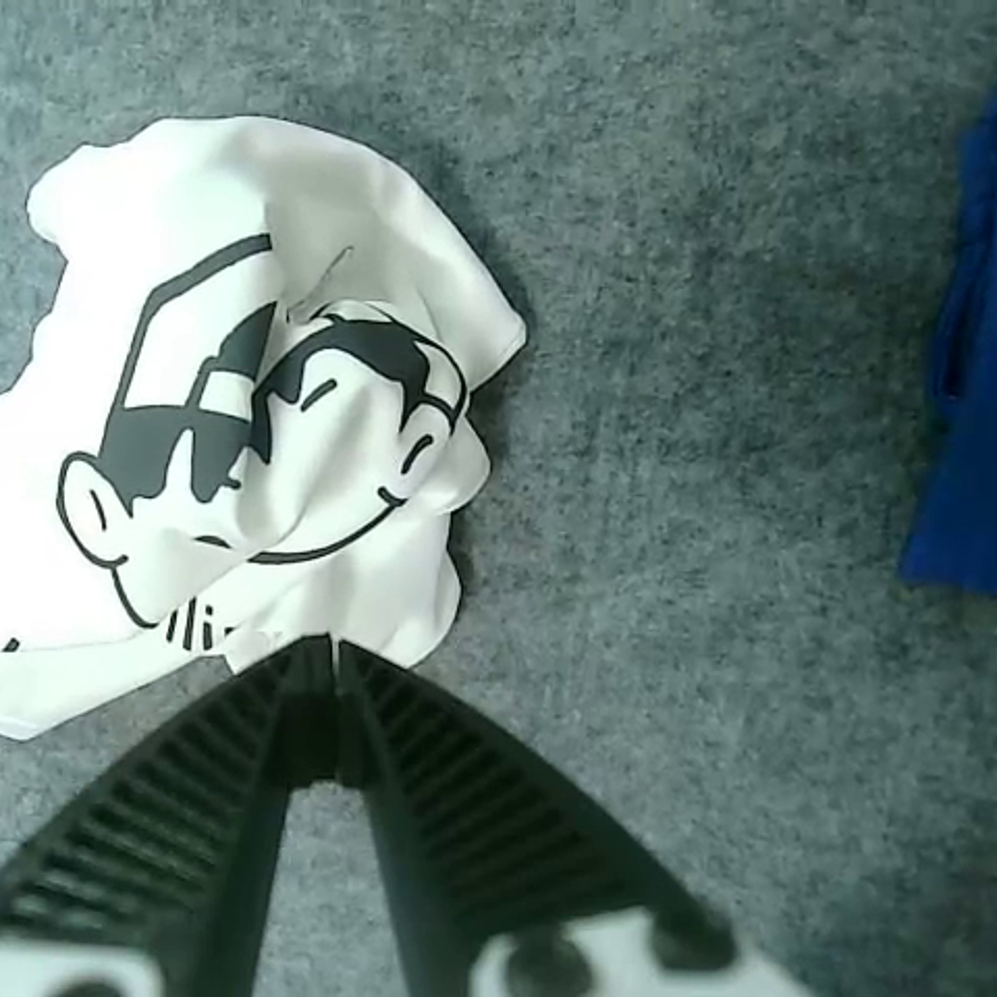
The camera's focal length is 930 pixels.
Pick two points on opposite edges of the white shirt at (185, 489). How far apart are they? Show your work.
True span ≈ 20.5 cm
Edges: (16, 738), (404, 171)
Span in the image = √((404 - 16)² + (738 - 171)²) = 687 px
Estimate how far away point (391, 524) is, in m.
0.245
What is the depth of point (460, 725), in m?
0.110
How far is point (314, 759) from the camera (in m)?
0.119
